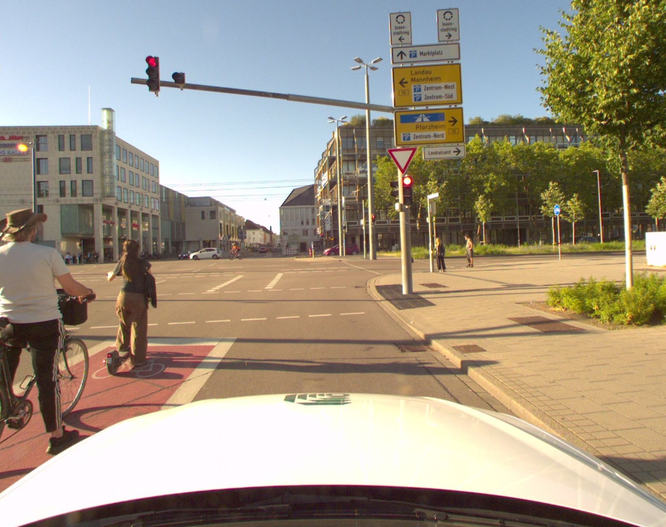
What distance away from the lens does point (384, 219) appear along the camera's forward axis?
66.5 meters

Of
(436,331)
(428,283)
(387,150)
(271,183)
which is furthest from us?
(271,183)

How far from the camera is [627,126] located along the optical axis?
7.47 metres

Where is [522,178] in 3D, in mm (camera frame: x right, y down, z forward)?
(32653, -14579, 70550)

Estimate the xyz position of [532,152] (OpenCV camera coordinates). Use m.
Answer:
(28.20, -15.57, 57.72)

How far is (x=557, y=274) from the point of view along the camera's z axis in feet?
48.7

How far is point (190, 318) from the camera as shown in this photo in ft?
26.4

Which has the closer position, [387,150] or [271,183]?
[387,150]

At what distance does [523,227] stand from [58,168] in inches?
3030

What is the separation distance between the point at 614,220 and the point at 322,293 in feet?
256

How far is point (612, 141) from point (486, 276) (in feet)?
27.0

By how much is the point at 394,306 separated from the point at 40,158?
68.9 m

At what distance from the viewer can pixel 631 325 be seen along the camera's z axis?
20.9ft

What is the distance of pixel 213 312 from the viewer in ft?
28.8

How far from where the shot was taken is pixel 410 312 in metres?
8.47

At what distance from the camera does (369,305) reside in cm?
970

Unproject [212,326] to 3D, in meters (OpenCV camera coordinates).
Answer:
(-2.22, 1.14, 7.30)

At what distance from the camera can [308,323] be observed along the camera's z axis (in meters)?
7.62

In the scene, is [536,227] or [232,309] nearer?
[232,309]

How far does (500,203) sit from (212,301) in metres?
53.8

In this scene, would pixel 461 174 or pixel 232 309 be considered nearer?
pixel 232 309

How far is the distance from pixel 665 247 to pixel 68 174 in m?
69.2

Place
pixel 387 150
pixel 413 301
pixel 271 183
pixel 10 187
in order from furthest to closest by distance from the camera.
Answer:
1. pixel 10 187
2. pixel 271 183
3. pixel 387 150
4. pixel 413 301
